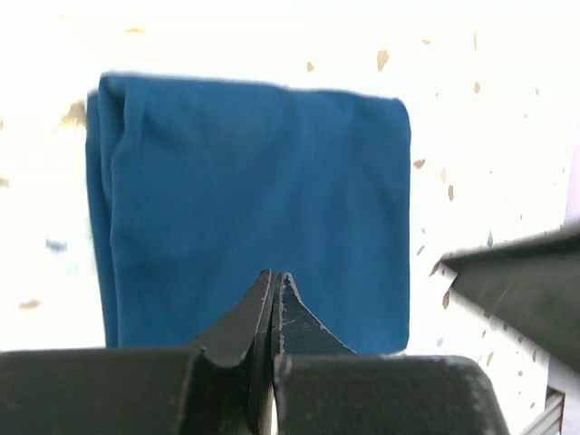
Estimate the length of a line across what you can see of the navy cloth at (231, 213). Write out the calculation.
True span: about 22.0 cm
Edges: (90, 210), (408, 218)
Apparent span = sqrt((408 - 90)^2 + (218 - 210)^2) = 318 px
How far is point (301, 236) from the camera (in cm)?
23.4
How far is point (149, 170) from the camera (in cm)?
18.0
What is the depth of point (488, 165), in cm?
39.3
